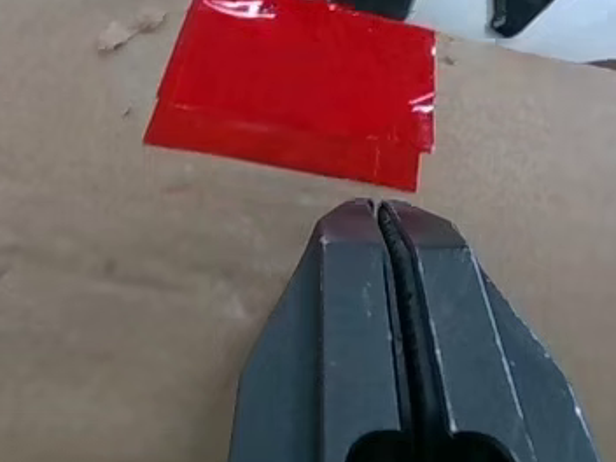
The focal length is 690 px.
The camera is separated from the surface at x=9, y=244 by 10.2 centimetres.
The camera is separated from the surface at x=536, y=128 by 12.4 centimetres.
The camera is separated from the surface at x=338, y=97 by 12.1 centimetres.
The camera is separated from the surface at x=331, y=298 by 7.0 centimetres.
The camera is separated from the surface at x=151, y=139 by 10.9 centimetres.
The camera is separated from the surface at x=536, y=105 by 12.8 centimetres.
